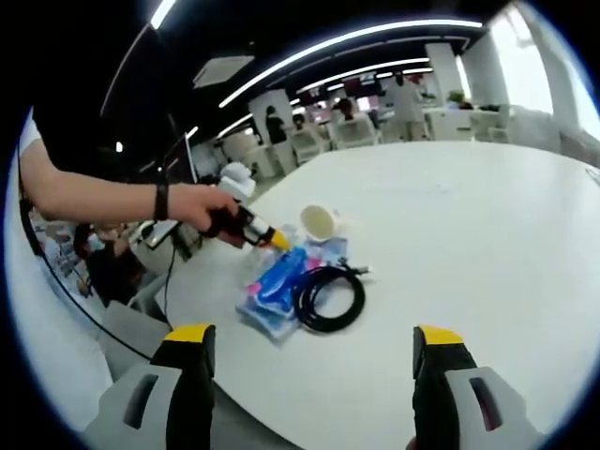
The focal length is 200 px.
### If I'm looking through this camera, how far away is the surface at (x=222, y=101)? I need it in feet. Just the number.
12.0

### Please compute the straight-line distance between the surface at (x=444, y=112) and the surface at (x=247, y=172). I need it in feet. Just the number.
10.4

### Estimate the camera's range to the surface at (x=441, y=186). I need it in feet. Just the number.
1.5

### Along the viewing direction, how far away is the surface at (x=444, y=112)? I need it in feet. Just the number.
6.5

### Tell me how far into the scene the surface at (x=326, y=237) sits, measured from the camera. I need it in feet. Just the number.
1.3

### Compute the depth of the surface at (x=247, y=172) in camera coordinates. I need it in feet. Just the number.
1.2

